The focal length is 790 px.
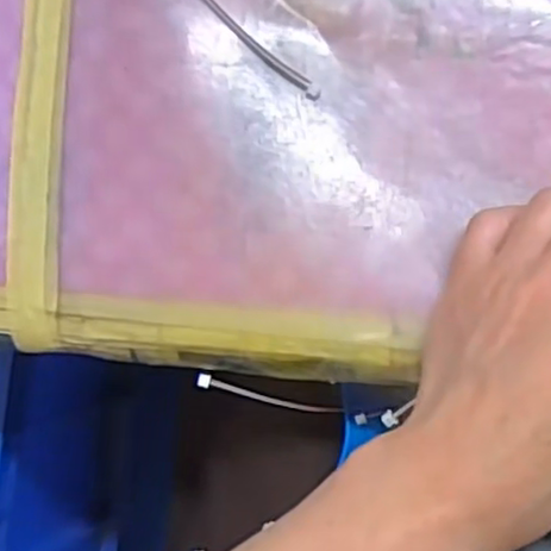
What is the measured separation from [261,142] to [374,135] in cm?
4.4

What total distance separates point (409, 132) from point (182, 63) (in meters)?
0.094

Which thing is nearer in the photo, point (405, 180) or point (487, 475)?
point (487, 475)

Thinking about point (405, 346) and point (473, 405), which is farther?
point (405, 346)

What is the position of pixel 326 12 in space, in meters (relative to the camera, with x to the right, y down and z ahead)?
(0.020, -0.104, 0.306)

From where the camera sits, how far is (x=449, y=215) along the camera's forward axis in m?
0.299

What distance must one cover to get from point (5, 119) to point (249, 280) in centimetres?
11.8

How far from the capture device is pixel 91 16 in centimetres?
31.8

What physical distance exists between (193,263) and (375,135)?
8.7 centimetres

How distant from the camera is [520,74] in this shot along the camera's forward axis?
298 millimetres

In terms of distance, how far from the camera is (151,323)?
0.322 m

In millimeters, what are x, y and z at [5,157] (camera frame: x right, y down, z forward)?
(-108, -48, 326)

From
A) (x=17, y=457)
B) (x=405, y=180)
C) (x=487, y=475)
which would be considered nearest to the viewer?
(x=487, y=475)

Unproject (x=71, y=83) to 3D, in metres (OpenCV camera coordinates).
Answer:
(-0.080, -0.077, 0.319)

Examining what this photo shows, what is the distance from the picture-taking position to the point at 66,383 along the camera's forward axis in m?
0.540

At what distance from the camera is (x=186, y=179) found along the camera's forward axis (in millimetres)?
311

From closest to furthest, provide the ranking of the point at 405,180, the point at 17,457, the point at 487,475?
the point at 487,475 < the point at 405,180 < the point at 17,457

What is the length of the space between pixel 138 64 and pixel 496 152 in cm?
14.6

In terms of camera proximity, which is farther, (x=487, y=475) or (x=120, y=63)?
(x=120, y=63)

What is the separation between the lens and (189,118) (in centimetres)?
31.1

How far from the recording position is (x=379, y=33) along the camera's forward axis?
12.03 inches

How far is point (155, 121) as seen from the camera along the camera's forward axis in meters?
0.314

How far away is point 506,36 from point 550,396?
147 mm
